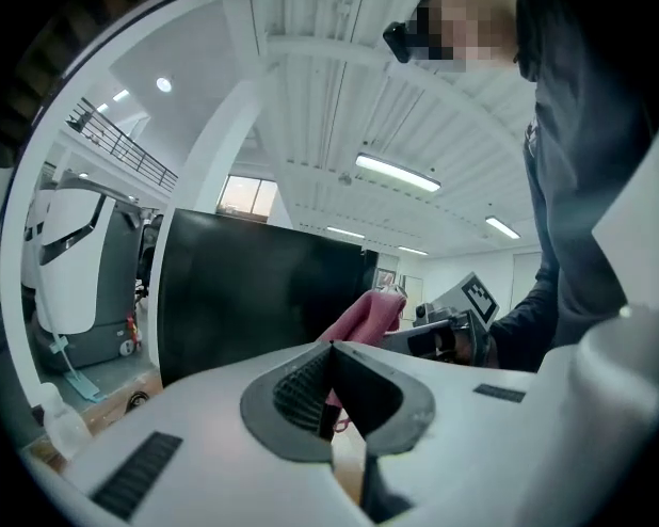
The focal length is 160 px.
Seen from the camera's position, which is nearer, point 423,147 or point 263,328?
point 263,328

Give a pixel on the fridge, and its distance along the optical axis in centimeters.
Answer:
(261,303), 25.3 centimeters

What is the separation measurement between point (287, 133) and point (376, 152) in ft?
4.276

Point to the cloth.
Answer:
(364, 314)

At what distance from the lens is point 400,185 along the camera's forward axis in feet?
8.395

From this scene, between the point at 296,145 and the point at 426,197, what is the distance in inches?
98.37

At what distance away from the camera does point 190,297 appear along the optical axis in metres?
0.231

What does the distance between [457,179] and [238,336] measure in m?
3.093

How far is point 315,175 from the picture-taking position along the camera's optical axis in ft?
8.600

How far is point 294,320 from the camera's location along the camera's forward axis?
0.262 metres

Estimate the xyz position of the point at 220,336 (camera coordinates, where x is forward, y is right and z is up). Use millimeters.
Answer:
(241, -195, -131)

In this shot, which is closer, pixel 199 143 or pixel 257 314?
pixel 257 314

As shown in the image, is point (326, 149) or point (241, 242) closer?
point (241, 242)

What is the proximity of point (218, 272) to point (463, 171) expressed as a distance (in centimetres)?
292.4

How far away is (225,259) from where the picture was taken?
0.242m

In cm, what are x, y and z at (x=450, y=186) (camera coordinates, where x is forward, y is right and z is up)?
(213.9, 200.7, 128.3)

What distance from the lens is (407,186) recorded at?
253.3cm

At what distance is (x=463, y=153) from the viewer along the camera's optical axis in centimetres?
143.7

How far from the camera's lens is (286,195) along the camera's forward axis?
3389 mm
